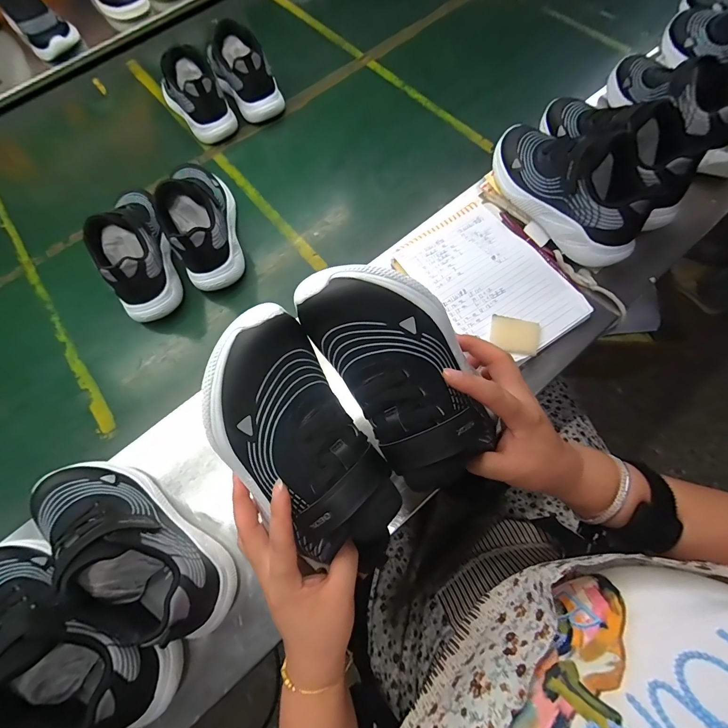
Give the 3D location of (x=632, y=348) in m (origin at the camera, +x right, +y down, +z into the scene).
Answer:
(0.778, -0.046, 1.011)

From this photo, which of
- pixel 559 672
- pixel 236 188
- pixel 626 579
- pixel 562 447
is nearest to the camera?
pixel 559 672

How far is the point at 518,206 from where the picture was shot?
462 millimetres

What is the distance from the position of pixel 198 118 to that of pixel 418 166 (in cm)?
36.8

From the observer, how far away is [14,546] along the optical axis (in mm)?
343

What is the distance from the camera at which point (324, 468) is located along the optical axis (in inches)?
9.34

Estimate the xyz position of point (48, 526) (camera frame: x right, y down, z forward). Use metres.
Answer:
(-0.301, 0.155, 0.332)

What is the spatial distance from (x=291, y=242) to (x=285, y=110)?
0.975 ft

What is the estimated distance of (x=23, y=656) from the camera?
0.825 ft

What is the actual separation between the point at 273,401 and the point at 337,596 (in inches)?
5.86

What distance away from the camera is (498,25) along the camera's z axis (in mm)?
650

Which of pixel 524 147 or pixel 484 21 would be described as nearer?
pixel 524 147

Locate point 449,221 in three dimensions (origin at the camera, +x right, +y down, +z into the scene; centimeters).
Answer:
(11.7, -19.4, 47.5)

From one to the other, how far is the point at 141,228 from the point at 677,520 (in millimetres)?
631

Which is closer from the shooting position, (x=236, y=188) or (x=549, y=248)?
(x=549, y=248)

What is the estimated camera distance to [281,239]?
527 millimetres

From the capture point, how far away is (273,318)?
8.77 inches

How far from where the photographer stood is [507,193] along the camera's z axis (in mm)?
466

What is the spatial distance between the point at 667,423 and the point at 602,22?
3.272ft

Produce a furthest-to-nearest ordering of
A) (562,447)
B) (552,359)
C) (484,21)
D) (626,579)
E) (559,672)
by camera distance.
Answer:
(484,21) > (552,359) > (562,447) > (626,579) > (559,672)

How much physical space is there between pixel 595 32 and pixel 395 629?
985 mm

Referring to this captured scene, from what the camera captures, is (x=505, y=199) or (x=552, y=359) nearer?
(x=552, y=359)

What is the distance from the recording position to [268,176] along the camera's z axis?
1.908ft
